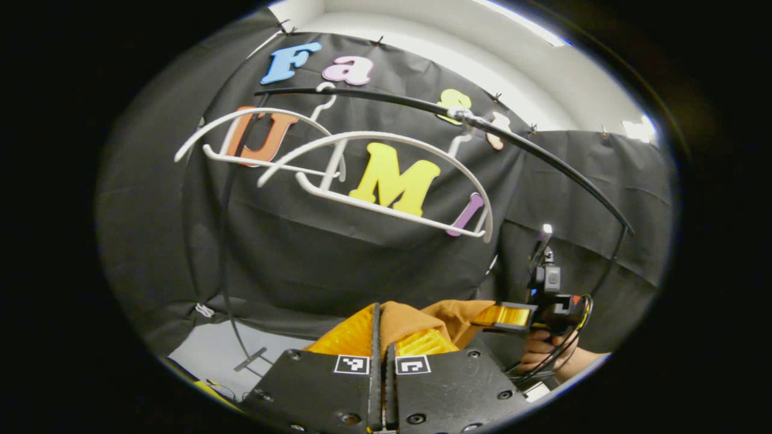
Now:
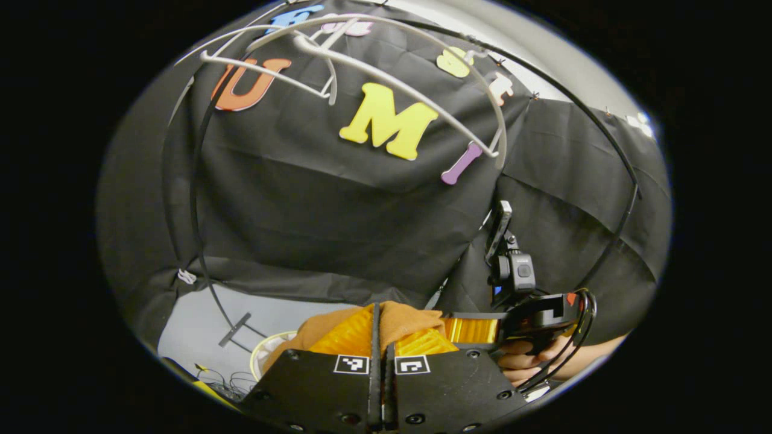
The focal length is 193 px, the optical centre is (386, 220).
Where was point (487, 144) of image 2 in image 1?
[488, 194]
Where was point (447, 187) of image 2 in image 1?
[452, 239]
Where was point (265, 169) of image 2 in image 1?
[282, 226]
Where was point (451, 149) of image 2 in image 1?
[454, 203]
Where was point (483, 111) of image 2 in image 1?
[483, 159]
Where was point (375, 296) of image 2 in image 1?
hidden
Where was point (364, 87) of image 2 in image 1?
[369, 147]
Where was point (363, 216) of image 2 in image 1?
[374, 270]
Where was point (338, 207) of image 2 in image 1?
[350, 262]
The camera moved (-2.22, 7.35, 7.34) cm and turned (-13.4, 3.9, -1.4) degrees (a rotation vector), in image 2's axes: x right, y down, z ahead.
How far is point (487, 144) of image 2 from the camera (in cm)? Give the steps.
In image 1: (488, 194)
Lens distortion: too large to triangulate
Depth: about 80.3 cm
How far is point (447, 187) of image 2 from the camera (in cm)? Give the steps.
In image 1: (452, 239)
Lens distortion: small
Without the rotation = (452, 239) rotated by (13.4, -3.9, 1.4) degrees = (438, 195)
Parallax in x = 438 - 447 = -9 px, too small to triangulate
Depth: about 88.1 cm
